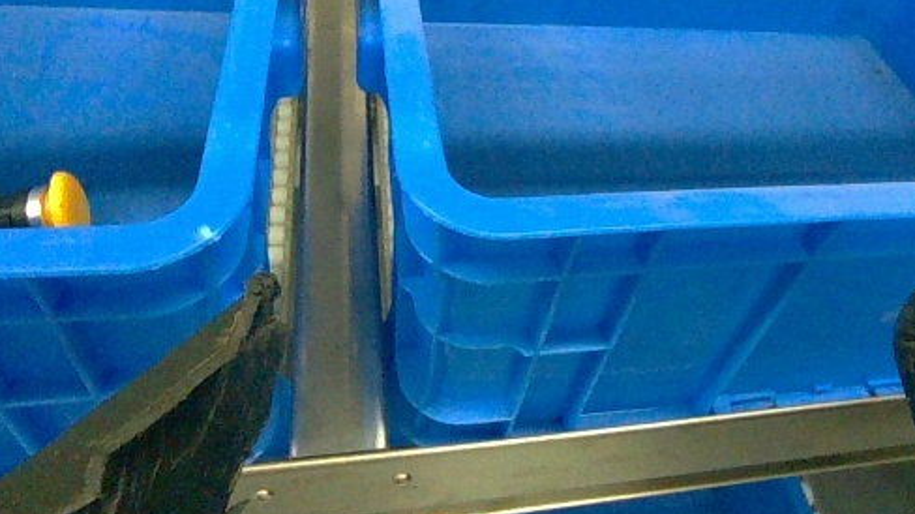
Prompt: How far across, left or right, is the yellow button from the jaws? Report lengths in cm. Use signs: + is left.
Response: +22.3

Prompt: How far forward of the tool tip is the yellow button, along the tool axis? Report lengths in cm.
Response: 21.0

